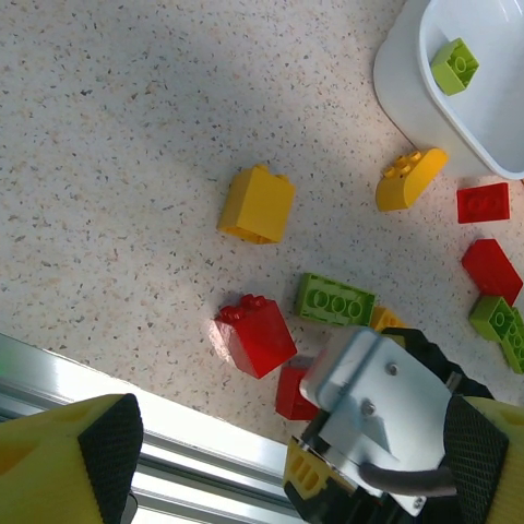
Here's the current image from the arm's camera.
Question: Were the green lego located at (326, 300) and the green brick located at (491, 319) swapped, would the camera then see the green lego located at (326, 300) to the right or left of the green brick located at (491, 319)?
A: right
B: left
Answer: A

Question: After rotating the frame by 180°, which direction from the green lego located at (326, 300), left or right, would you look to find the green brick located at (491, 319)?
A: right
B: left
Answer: B

